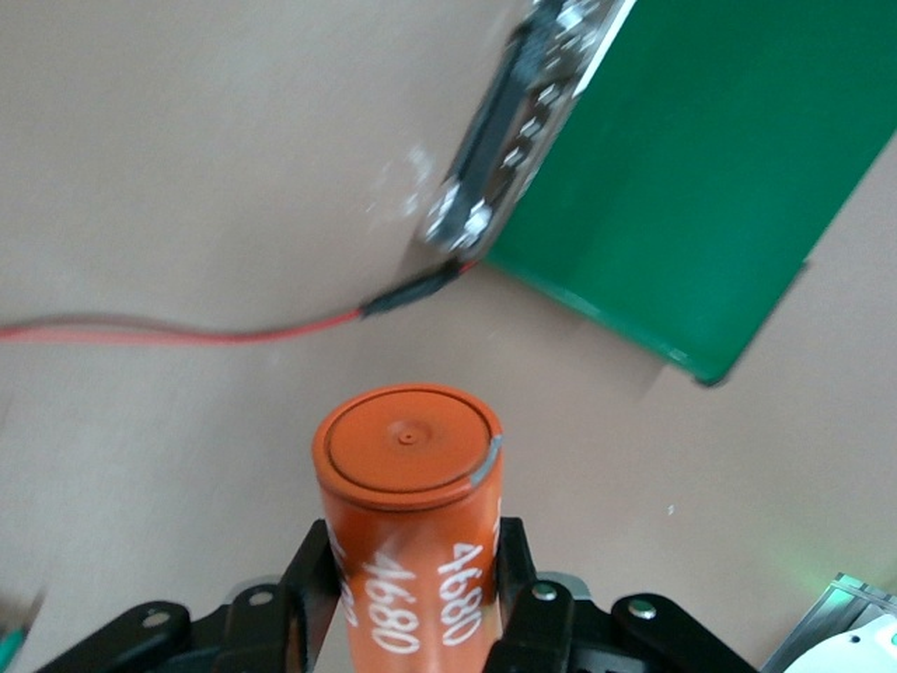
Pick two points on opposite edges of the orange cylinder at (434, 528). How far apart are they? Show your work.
True size ≈ 4.0 cm
Edge pixels: (328, 528), (498, 528)
Size in the image = 498 − 328 = 170 px
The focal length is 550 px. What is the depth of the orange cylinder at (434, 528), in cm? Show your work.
Distance = focal length × true size / size in the image = 550 × 4.0 / 170 = 12.9 cm
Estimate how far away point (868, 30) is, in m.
0.23
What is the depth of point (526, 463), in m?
0.36
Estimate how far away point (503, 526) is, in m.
0.15
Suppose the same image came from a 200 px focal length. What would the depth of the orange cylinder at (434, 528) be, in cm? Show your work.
Distance = focal length × true size / size in the image = 200 × 4.0 / 170 = 4.7 cm
